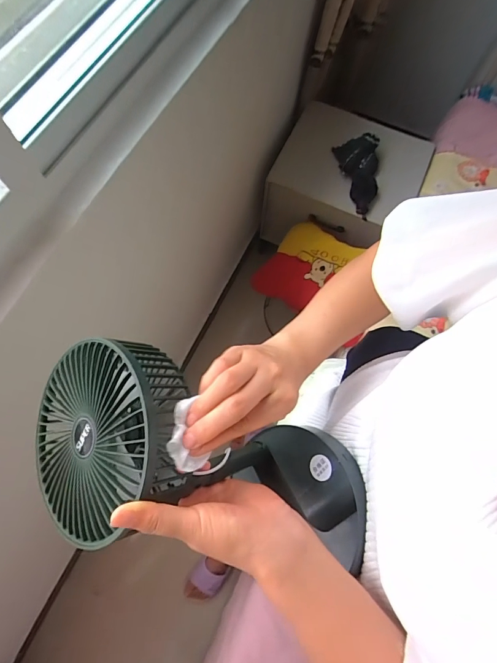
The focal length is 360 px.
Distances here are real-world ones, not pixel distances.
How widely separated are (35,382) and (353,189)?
1216 millimetres

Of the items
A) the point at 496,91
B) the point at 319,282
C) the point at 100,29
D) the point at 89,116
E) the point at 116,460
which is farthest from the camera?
the point at 496,91

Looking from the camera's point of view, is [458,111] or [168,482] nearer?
[168,482]

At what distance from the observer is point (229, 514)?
262 mm

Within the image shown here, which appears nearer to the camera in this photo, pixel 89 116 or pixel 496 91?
pixel 89 116

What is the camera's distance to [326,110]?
127.1cm

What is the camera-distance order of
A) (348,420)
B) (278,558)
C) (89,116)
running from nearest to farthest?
(278,558)
(348,420)
(89,116)

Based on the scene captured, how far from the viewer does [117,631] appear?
1.203 metres

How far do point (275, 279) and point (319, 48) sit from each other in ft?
2.386

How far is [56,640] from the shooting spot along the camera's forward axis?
1085 mm

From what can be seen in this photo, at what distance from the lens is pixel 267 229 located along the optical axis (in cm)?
132.7

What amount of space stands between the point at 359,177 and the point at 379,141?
15.0 centimetres

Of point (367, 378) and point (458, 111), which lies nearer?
point (367, 378)

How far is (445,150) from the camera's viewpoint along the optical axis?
48.45 inches

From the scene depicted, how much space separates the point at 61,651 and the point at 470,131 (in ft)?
7.039

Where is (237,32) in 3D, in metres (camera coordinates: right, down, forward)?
(-0.025, -0.691, 0.828)

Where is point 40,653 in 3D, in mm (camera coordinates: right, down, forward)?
(-609, 942, 1048)

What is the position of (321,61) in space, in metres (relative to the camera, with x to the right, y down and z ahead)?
(0.236, -0.874, 1.162)

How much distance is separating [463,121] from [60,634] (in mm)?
2118

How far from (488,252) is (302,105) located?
1.146 metres

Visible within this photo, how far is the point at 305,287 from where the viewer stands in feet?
3.776

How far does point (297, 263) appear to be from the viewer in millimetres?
1146

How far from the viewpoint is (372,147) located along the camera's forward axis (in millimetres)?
1123
